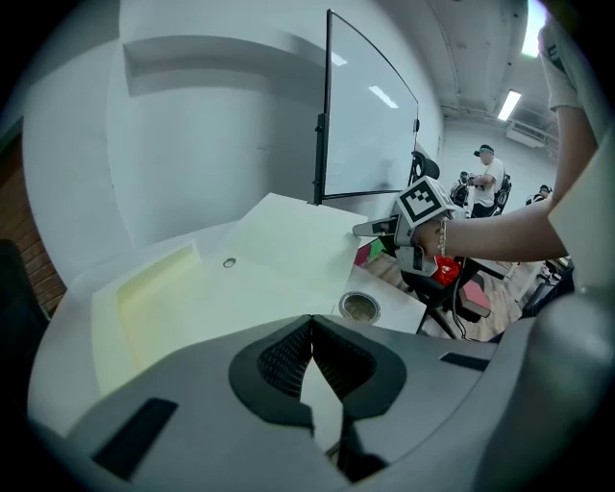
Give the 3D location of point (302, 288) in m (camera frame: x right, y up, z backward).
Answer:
(-0.010, -0.076, -0.243)

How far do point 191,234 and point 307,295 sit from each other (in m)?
0.439

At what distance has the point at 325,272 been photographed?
0.274m

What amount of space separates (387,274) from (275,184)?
4.118ft

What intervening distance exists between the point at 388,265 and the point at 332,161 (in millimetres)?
1270

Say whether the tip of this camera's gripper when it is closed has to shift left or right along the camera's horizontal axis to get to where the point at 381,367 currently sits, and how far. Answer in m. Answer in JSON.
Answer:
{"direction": "right", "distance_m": 0.020}

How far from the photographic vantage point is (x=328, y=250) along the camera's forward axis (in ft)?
1.019

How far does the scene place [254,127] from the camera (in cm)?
53.9

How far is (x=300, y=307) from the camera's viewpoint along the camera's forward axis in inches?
8.22

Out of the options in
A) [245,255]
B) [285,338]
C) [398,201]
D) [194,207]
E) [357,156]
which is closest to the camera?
[285,338]

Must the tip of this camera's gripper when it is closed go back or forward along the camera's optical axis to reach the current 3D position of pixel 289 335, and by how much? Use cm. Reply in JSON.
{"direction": "back", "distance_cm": 3.8}

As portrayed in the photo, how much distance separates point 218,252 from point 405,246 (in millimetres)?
397

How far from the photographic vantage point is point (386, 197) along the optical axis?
1449 mm

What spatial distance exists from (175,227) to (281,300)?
2.062 feet

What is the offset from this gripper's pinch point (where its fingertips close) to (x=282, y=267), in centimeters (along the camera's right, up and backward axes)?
(-5.9, 0.7, -17.2)

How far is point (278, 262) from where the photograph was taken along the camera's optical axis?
0.292m

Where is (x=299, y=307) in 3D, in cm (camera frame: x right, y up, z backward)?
(-1.3, -9.6, -21.1)

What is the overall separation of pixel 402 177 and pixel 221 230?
1329 mm

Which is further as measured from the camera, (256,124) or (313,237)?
(256,124)

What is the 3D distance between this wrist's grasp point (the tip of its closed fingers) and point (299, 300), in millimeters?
119

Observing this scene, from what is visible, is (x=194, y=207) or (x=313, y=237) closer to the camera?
(x=313, y=237)

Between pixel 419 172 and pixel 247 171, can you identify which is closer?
pixel 247 171

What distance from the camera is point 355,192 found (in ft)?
2.300

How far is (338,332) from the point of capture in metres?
0.074

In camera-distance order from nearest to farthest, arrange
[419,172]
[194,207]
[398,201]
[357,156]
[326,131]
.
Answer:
[398,201], [326,131], [194,207], [357,156], [419,172]

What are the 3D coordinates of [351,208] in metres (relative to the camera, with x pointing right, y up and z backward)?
(0.361, 0.304, -1.163)

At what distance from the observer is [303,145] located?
2.393ft
